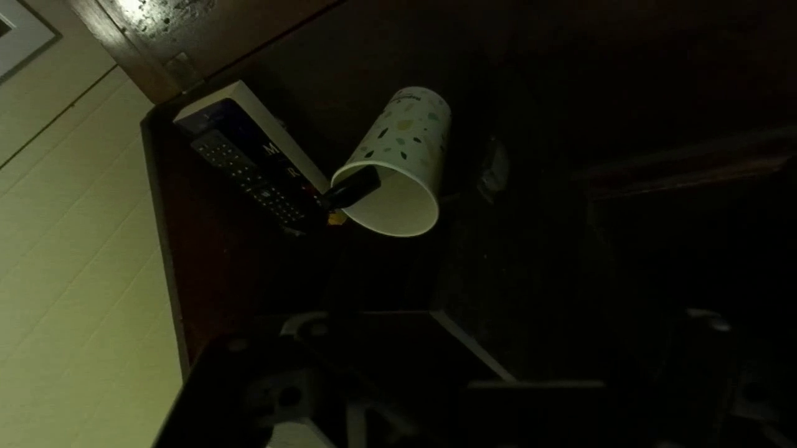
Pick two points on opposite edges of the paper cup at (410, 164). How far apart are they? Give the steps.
Physical size ≈ 12.6 cm
Endpoints: (364, 226), (450, 111)
Size in pixels = √((450 − 364)² + (226 − 111)²) = 144 px
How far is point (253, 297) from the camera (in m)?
0.59
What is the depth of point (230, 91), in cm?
44.7
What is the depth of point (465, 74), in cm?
37.8
